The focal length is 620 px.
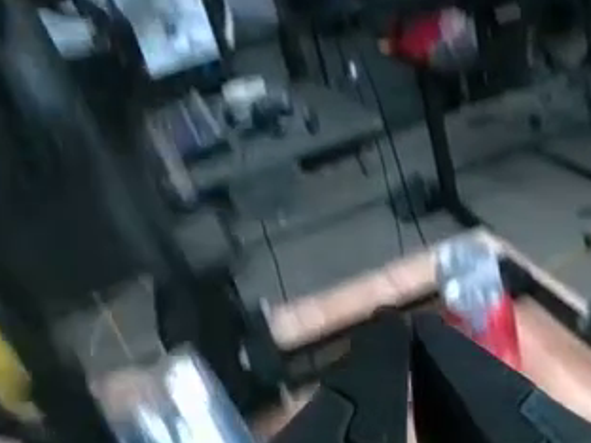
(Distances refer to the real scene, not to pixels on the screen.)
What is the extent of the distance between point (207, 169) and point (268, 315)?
12.73 inches

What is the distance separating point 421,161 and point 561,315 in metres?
2.829

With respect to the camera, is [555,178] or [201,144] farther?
[555,178]

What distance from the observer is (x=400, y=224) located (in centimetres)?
289.1

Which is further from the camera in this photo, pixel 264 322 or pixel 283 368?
pixel 264 322

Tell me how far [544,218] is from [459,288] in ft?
7.296

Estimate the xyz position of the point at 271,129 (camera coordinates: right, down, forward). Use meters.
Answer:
(-0.040, -0.169, 1.141)

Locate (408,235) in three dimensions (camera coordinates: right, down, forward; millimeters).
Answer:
(517, 65, 2757)

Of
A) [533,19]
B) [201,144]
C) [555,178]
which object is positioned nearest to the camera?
[201,144]

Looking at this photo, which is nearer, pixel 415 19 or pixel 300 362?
pixel 300 362

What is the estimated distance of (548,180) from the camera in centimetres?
288.3

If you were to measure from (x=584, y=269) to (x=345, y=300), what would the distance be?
1672 millimetres

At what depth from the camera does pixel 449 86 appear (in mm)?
3709

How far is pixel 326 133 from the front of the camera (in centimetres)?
106.9

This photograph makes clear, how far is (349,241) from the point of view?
2.885 metres

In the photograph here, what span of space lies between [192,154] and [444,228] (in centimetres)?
186.9

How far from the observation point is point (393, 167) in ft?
11.617

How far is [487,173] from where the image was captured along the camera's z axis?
3.188 meters

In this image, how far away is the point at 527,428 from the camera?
62mm

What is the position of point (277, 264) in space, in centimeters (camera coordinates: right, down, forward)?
(-7.5, 19.8, 288.1)

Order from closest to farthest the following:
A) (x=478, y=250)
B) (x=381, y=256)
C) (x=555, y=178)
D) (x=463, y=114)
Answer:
(x=478, y=250), (x=381, y=256), (x=555, y=178), (x=463, y=114)

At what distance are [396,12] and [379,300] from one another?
7.573ft

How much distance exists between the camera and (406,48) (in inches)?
101.47
